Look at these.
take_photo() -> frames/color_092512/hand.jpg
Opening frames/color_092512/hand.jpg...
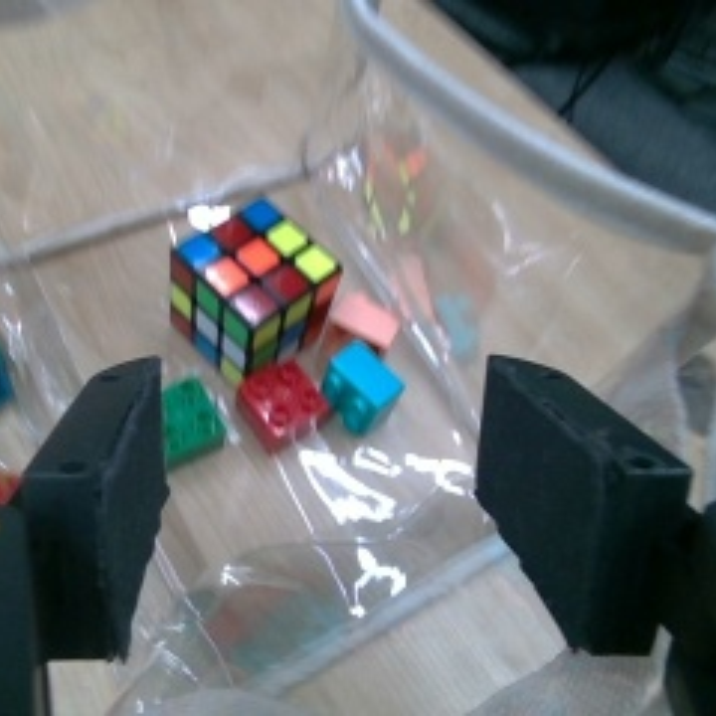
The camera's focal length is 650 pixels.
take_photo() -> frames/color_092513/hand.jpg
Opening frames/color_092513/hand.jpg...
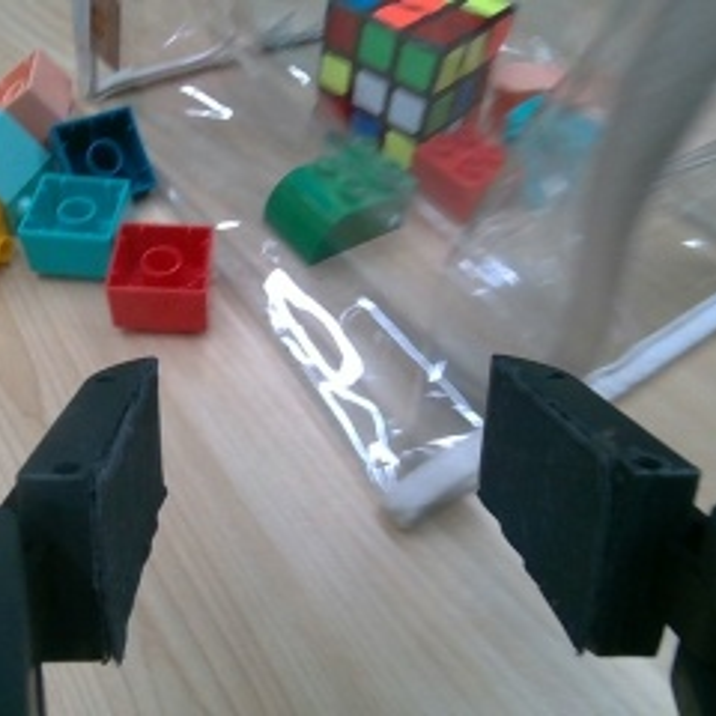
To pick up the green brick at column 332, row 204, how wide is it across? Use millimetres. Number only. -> 36
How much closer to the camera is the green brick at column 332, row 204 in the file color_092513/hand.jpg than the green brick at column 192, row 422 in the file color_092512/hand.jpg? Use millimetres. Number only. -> 45
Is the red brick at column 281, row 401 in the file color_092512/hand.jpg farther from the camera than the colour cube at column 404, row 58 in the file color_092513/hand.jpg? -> yes
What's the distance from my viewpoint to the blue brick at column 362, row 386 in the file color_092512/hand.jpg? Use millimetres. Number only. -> 289
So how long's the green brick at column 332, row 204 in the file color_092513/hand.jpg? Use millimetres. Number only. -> 51
